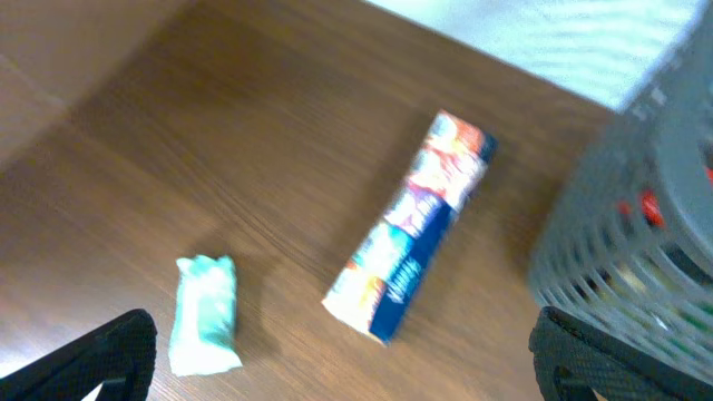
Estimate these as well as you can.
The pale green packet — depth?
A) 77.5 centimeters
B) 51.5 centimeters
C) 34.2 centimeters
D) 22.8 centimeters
C
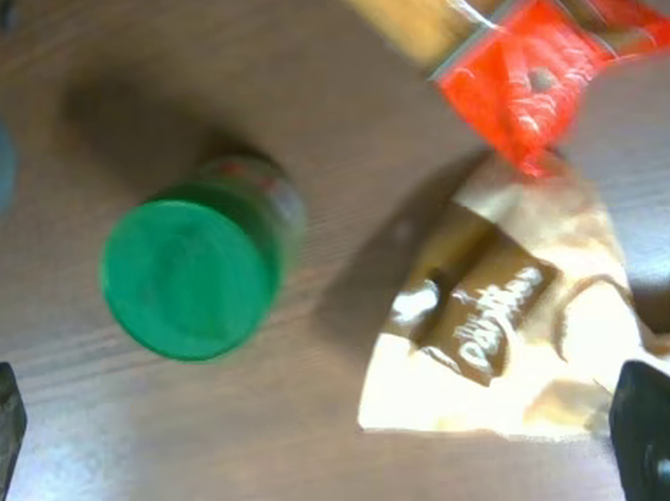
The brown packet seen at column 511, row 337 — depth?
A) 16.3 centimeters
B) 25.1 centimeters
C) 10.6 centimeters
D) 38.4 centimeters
B
